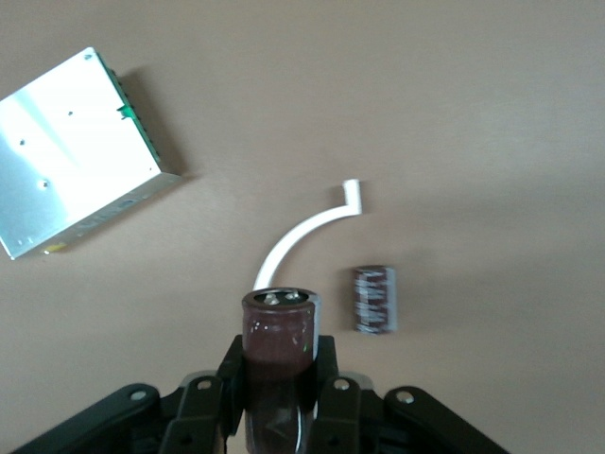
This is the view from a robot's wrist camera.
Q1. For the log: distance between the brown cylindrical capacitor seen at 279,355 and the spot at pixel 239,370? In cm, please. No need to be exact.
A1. 2 cm.

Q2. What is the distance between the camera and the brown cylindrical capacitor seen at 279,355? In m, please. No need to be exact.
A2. 0.13 m.

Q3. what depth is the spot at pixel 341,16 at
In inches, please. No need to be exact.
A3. 11 in.

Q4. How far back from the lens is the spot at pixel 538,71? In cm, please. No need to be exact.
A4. 27 cm.

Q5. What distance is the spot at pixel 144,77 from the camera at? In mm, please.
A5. 287 mm.

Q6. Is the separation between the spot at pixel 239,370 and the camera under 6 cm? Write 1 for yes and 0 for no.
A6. 0

